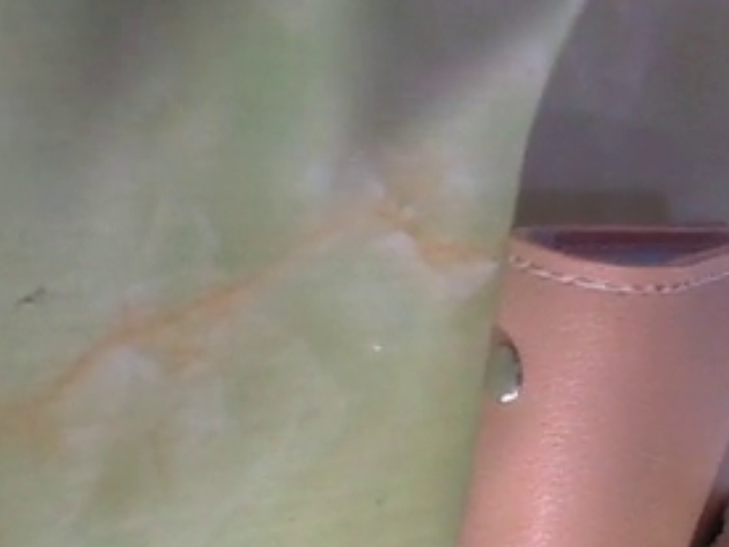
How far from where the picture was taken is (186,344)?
10.2 centimetres

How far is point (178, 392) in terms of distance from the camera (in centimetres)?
10.2

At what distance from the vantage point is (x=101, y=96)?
0.09m

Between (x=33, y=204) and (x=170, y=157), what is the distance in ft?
0.04

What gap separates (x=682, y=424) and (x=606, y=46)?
0.05 metres

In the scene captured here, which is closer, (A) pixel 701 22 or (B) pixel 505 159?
(B) pixel 505 159

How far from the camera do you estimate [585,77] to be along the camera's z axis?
13.4 cm

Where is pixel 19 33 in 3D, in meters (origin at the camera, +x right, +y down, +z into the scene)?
(-0.027, -0.019, 0.083)

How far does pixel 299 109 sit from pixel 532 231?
4.3cm

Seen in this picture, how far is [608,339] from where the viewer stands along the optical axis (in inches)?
4.69

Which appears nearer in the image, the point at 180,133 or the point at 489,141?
the point at 180,133

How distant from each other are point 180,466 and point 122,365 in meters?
0.01

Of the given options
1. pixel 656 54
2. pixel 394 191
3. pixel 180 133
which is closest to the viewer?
pixel 180 133

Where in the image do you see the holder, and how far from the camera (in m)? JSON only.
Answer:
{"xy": [643, 413], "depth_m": 0.127}

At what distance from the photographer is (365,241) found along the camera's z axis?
0.376ft

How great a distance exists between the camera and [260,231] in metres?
0.10

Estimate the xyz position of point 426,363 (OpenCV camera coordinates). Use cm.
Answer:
(0.8, 1.1, 12.7)

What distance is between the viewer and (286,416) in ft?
0.37
